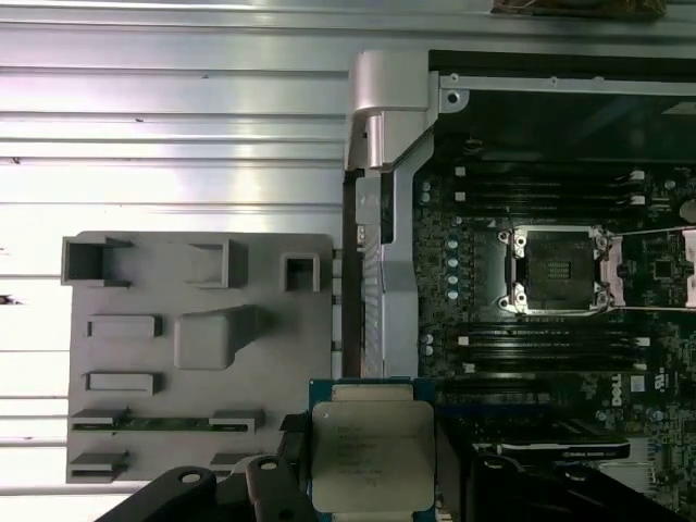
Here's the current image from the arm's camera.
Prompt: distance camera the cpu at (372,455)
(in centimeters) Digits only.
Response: 14.5

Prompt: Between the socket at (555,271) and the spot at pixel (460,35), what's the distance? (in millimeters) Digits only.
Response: 227

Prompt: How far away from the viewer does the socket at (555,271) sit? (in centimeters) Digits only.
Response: 35.7

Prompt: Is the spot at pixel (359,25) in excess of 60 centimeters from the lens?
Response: no

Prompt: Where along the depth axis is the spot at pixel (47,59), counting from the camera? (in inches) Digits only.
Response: 14.7

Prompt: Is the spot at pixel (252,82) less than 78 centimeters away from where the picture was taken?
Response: yes

